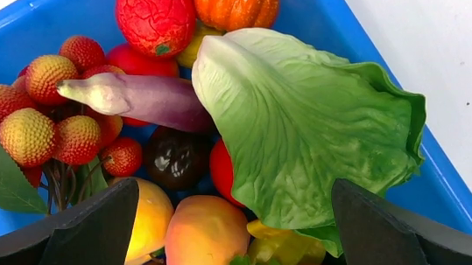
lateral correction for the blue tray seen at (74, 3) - left
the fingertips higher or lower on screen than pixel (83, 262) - higher
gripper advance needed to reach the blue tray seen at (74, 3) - 18.6 centimeters
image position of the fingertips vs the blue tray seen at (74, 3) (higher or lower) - lower
